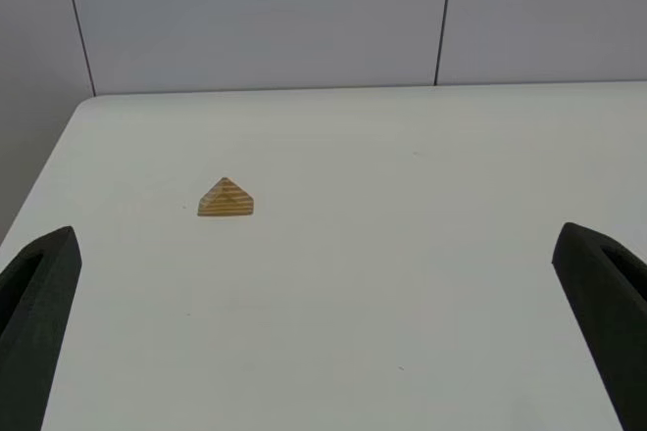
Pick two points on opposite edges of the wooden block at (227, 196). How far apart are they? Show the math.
True size ≈ 4.3 cm
Endpoints: (202, 196), (251, 196)
Size in pixels = 251 − 202 = 49 px
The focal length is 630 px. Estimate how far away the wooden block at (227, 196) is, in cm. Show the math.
Distance = focal length × true size ÷ size in pixels = 630 × 4.3 ÷ 49 = 55.3 cm
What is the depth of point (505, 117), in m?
0.670
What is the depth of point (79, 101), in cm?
74.6
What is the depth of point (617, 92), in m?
0.709
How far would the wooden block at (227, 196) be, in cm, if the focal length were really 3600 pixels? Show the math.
Distance = focal length × true size ÷ size in pixels = 3600 × 4.3 ÷ 49 = 315.9 cm
